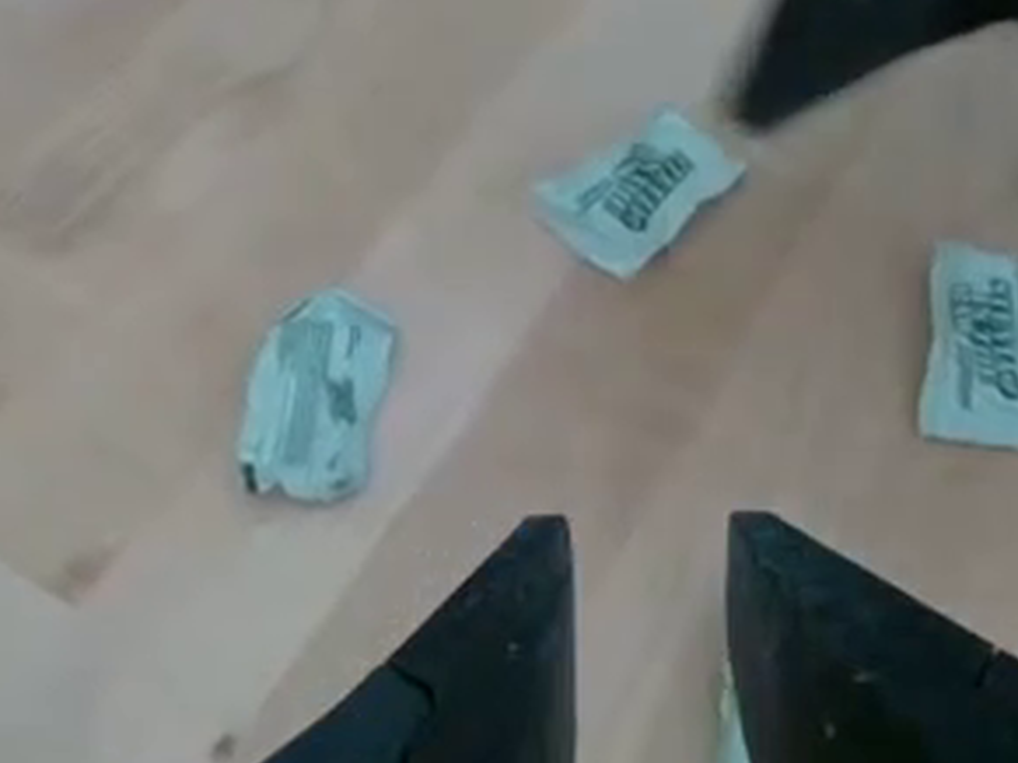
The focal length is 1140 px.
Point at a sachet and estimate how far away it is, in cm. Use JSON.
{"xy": [634, 183], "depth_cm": 31.0}
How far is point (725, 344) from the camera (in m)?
0.289
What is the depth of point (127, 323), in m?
0.277
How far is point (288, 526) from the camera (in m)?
0.256
